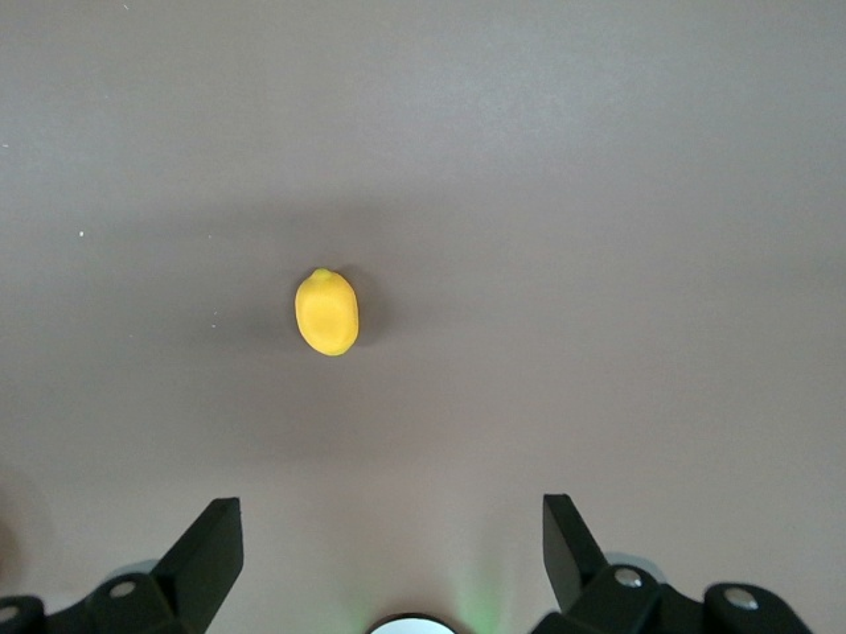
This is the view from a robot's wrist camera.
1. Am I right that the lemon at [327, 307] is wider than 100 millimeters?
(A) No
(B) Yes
(A)
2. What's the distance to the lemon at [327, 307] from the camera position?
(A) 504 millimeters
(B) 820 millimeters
(A)
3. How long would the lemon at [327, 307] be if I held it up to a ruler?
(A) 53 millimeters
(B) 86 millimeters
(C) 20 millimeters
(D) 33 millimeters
(B)
